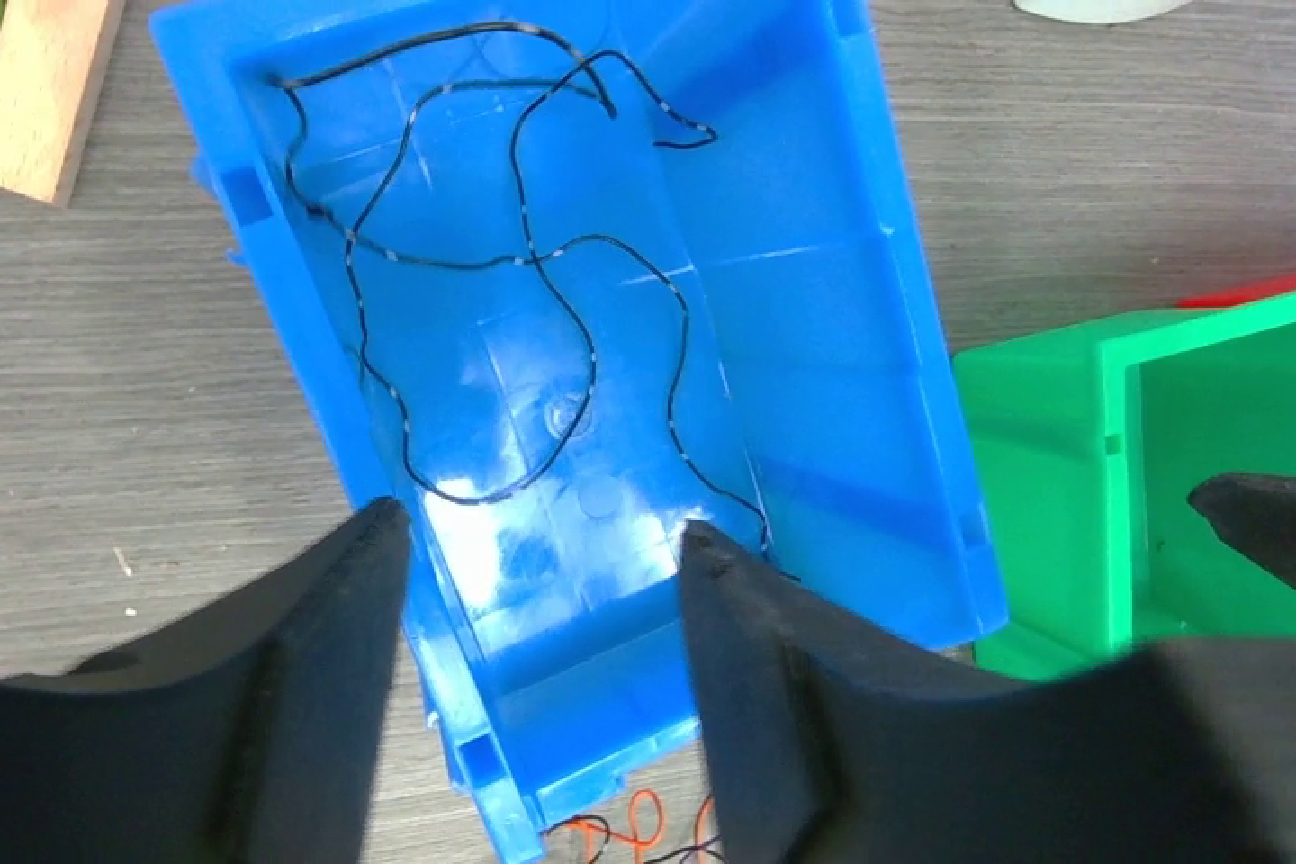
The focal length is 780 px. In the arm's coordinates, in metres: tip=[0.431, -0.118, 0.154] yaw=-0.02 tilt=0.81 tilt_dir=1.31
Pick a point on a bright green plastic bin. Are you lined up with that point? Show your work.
Bright green plastic bin: pixel (1169, 386)
Where the gripper would land if lowered vertically: (455, 451)
Offset right in the image ≈ 0.311 m
Offset up in the image ≈ 0.021 m
Image right, in the arm's axes = (cos(yaw), sin(yaw)) = (cos(-0.02), sin(-0.02)) = (1.000, -0.020)
Image up, in the arm's axes = (-sin(yaw), cos(yaw)) = (0.020, 1.000)
Move = offset right * image right + offset up * image up = 0.311 * (1.000, -0.020) + 0.021 * (0.020, 1.000) = (0.311, 0.015) m
Target = tip + move = (0.431, -0.118) + (0.311, 0.015) = (0.742, -0.103) m
Distance to move = sqrt(0.311^2 + 0.015^2) = 0.311 m
Lined up (within 0.02 m)? 0.311 >= 0.02, so no
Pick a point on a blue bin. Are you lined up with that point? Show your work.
Blue bin: pixel (771, 220)
Where the gripper would land if lowered vertically: (455, 451)
Offset right in the image ≈ 0.088 m
Offset up in the image ≈ 0.074 m
Image right, in the arm's axes = (cos(yaw), sin(yaw)) = (cos(-0.02), sin(-0.02)) = (1.000, -0.020)
Image up, in the arm's axes = (-sin(yaw), cos(yaw)) = (0.020, 1.000)
Move = offset right * image right + offset up * image up = 0.088 * (1.000, -0.020) + 0.074 * (0.020, 1.000) = (0.089, 0.072) m
Target = tip + move = (0.431, -0.118) + (0.089, 0.072) = (0.520, -0.046) m
Distance to move = sqrt(0.089^2 + 0.072^2) = 0.114 m
Lined up (within 0.02 m)? 0.114 >= 0.02, so no
